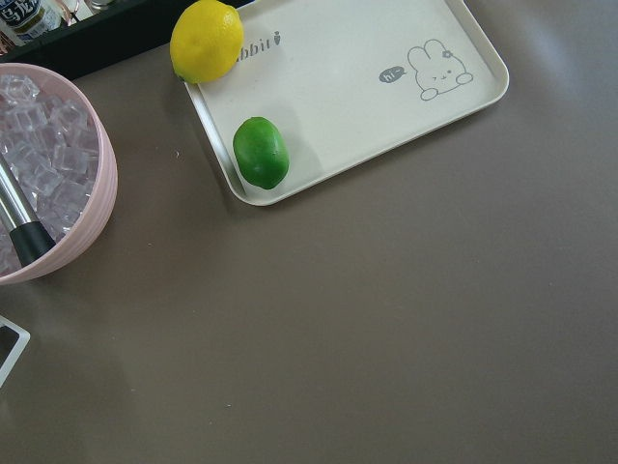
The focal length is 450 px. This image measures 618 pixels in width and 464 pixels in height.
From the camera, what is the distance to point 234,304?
1.397 ft

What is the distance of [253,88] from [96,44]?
0.169m

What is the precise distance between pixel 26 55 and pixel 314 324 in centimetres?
39.4

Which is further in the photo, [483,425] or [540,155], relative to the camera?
[540,155]

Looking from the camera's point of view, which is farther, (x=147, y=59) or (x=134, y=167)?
(x=147, y=59)

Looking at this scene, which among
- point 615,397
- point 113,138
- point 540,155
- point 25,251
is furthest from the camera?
point 113,138

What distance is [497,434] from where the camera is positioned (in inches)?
15.25

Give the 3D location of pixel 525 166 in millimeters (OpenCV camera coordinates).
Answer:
(214, -67, 444)

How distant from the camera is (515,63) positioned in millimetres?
471

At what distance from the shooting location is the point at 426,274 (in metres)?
0.423

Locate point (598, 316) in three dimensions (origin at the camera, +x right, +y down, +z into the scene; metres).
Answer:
(0.262, 0.074, 0.406)

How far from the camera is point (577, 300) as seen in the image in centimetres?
41.1

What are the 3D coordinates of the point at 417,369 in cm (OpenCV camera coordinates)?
(9.7, 12.1, 40.3)

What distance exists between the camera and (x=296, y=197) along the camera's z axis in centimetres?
44.8

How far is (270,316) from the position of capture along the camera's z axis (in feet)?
1.383

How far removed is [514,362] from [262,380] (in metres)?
0.227

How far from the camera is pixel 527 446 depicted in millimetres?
384

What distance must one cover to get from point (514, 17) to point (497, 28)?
0.023 m

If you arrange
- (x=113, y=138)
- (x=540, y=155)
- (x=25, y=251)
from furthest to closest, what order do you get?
1. (x=113, y=138)
2. (x=540, y=155)
3. (x=25, y=251)

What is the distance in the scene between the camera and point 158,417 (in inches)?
15.95

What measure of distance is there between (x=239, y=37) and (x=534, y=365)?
1.382ft

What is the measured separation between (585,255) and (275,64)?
1.193ft

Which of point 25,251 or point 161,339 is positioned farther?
point 161,339
